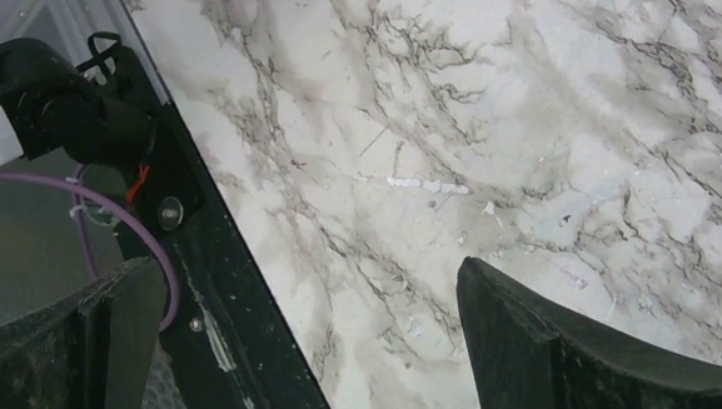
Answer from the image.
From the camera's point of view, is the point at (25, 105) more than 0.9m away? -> No.
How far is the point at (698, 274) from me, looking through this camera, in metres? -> 0.301m.
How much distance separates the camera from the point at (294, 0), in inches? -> 17.4in.
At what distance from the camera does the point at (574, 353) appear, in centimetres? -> 8.2cm.
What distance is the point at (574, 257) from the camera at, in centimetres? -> 32.9cm.
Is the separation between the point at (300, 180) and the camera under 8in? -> No.
